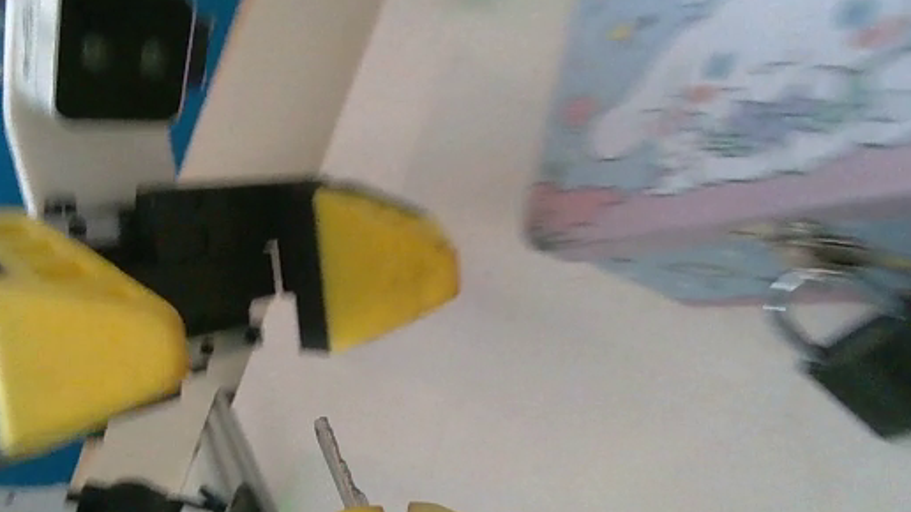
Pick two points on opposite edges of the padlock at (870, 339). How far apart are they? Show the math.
Actual span: about 3.0 cm
Edge pixels: (826, 390), (908, 297)
Span in the image = sqrt((908 - 826)^2 + (390 - 297)^2) = 124 px
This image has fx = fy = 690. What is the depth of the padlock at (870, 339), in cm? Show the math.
Depth = focal length * actual span / span in the image = 690 * 3.0 / 124 = 16.7 cm
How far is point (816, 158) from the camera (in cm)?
15.0
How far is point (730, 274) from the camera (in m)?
0.209
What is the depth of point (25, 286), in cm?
12.6
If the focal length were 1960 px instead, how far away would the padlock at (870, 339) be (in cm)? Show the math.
Depth = focal length * actual span / span in the image = 1960 * 3.0 / 124 = 47.4 cm
